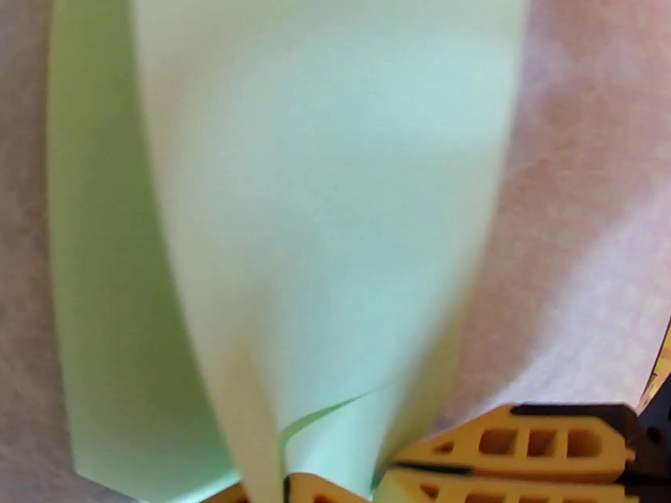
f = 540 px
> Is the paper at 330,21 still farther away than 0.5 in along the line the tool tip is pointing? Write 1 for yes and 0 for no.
1
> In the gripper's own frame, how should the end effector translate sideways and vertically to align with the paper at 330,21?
0.7 in to the right and 2.9 in up.
